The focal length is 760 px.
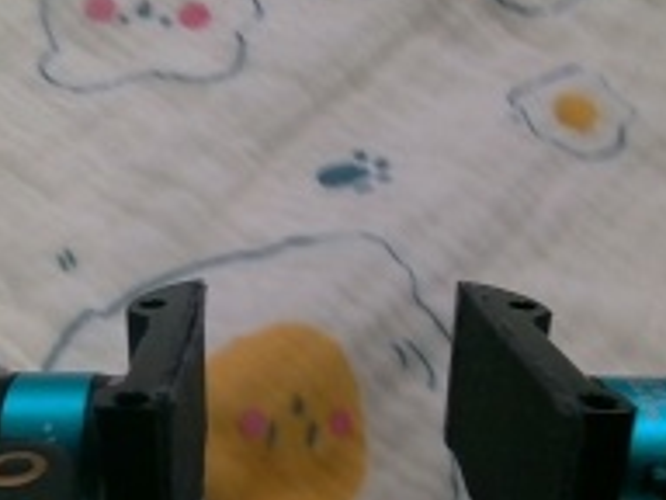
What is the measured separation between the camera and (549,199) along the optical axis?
6.68 inches

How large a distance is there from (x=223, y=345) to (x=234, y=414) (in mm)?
14

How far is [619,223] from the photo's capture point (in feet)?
0.55

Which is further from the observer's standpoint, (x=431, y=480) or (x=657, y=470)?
(x=431, y=480)

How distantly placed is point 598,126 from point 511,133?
0.85 inches

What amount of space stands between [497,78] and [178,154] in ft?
0.27

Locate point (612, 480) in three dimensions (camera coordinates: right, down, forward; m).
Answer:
(0.026, 0.022, 0.073)

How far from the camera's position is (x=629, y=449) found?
73 mm

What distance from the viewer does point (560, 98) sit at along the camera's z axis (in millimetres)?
190

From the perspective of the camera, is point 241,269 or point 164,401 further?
point 241,269

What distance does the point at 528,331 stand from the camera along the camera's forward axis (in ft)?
0.30

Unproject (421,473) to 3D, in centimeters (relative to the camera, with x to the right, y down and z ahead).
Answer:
(1.5, 3.8, 12.8)

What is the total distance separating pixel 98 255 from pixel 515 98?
0.10 m

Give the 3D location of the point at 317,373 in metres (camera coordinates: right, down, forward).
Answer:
(-0.003, 0.023, 0.136)

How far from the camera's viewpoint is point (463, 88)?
188 millimetres

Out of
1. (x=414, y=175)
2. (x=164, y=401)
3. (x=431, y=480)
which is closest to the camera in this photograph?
(x=164, y=401)

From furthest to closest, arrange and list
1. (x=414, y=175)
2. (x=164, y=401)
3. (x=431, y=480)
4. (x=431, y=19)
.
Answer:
(x=431, y=19)
(x=414, y=175)
(x=431, y=480)
(x=164, y=401)

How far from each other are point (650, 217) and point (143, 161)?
110mm

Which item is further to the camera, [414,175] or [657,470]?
[414,175]

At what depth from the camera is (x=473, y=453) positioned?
0.10m

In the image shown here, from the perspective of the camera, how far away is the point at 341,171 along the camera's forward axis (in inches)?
6.58

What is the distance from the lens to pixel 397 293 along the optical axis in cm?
15.0
